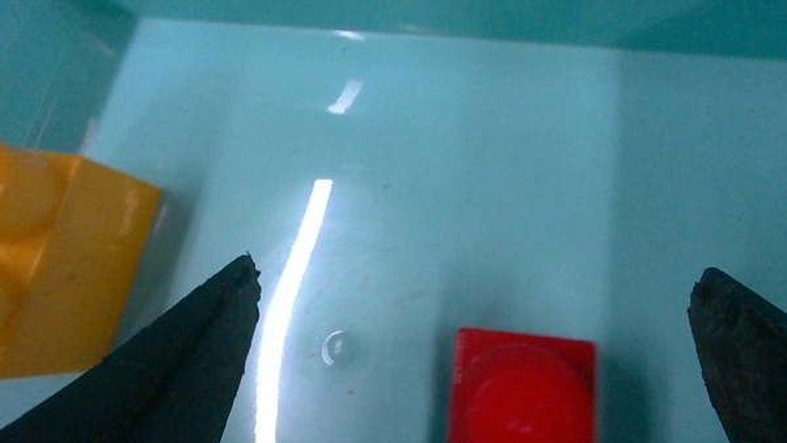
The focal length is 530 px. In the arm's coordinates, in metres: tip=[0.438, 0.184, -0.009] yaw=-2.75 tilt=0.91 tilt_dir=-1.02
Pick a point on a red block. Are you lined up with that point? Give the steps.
Red block: at (523, 395)
Spot straight below the gripper: (496, 306)
Error right in the image ≈ 0.009 m
Error up in the image ≈ -0.021 m
Image right, in the arm's axes = (cos(yaw), sin(yaw)) = (cos(-2.75), sin(-2.75)) = (-0.924, -0.382)
Image up, in the arm's axes = (-sin(yaw), cos(yaw)) = (0.382, -0.924)
Move = error right × image right + error up × image up = 0.009 × (-0.924, -0.382) + (-0.021) × (0.382, -0.924) = (-0.016, 0.016) m
Target = tip + move = (0.438, 0.184) + (-0.016, 0.016) = (0.422, 0.200) m
Length of the move = √((-0.016)² + 0.016²) = 0.023 m
Lined up (within 0.02 m)? 0.023 ≥ 0.02, so no
